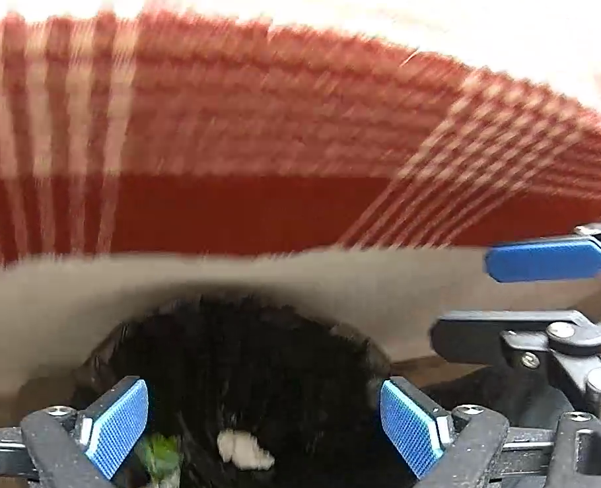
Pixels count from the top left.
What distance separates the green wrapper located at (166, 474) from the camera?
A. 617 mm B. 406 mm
B
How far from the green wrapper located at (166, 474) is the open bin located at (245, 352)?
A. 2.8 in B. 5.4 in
B
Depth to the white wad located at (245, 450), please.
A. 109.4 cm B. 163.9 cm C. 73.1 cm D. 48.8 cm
D
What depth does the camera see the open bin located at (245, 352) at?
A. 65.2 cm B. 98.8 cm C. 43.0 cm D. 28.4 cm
C
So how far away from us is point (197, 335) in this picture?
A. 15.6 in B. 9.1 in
A
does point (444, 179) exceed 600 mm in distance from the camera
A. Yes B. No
B
